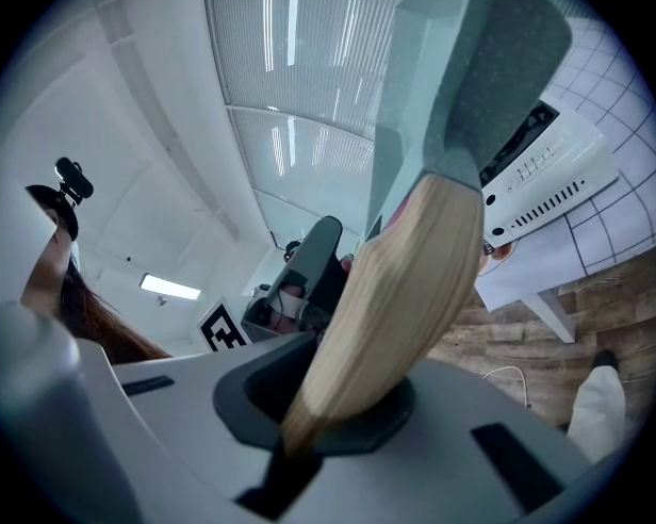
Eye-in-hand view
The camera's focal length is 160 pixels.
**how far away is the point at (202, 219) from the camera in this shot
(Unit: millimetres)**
2367 mm

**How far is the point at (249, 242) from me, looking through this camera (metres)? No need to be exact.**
3.69 m

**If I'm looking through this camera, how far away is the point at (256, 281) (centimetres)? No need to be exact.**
362 cm

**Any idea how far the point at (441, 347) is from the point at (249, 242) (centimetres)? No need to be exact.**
402 cm

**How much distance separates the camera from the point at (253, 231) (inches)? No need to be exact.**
129 in

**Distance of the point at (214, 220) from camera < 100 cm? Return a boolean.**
false

